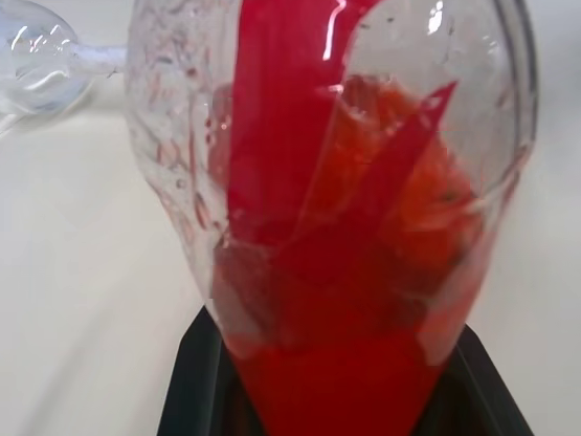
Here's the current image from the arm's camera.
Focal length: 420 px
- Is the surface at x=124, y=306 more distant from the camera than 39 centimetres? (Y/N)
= N
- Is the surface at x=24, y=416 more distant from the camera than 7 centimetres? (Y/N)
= Y
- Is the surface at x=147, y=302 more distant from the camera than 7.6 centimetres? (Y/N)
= Y
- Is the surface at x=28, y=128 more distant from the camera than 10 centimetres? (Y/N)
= Y
